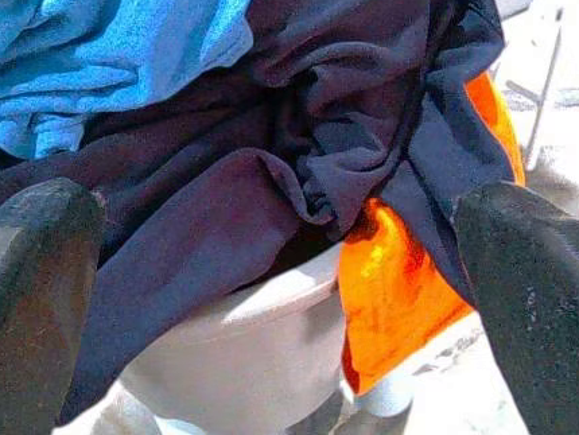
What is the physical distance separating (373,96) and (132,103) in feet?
0.304

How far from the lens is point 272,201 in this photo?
0.214 metres

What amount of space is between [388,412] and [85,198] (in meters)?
0.740

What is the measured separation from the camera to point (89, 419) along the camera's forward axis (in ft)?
2.692

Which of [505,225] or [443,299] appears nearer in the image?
[505,225]

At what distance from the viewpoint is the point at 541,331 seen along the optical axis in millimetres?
77

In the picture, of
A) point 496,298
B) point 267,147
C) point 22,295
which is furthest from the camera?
point 267,147

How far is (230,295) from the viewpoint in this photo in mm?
205

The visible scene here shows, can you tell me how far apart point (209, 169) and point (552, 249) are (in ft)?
0.498

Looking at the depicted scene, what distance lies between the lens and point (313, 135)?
0.706 feet

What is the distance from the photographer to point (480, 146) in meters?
0.206

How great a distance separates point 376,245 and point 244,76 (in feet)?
0.276

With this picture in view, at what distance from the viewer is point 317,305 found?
0.775 ft

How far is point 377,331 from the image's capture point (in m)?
0.208

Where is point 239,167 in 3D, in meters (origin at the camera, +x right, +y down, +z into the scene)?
(-0.020, -0.019, 0.211)

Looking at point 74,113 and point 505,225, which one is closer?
point 505,225

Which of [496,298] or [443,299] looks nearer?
[496,298]

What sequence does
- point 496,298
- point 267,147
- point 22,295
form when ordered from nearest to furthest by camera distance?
point 22,295
point 496,298
point 267,147

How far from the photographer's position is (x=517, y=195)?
9.2 centimetres

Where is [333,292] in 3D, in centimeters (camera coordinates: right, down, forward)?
(1.8, 3.2, 23.5)

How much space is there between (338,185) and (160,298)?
0.248 feet

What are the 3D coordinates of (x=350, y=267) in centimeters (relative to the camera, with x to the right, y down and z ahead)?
(2.2, 1.8, 20.2)

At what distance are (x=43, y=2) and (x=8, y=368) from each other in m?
0.169
